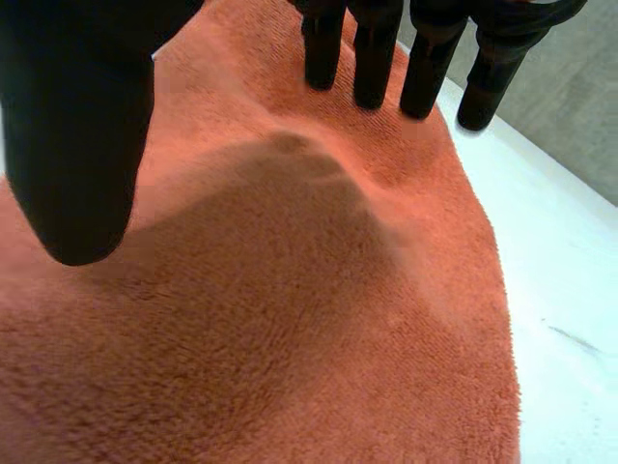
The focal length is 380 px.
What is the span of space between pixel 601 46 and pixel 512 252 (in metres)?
0.524

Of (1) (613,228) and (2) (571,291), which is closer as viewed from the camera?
(2) (571,291)

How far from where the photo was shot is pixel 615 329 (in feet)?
0.955

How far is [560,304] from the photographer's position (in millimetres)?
278

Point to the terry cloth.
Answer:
[291, 320]

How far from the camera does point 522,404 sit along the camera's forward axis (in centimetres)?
18.8

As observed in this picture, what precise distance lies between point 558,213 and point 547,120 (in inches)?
12.62

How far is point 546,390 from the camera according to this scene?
20.3cm

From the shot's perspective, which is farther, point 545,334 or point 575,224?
point 575,224

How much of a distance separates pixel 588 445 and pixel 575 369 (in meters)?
0.053

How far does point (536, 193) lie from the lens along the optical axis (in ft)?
1.474

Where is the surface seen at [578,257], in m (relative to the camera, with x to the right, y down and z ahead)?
(0.263, 0.028, 0.363)

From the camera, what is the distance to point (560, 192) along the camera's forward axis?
50.9 cm

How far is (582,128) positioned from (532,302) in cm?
53.1

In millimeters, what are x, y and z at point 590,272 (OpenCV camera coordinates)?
(265, 40, 350)

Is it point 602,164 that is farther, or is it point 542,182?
point 602,164

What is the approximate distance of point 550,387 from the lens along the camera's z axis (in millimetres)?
207

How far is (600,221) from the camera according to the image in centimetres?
49.7
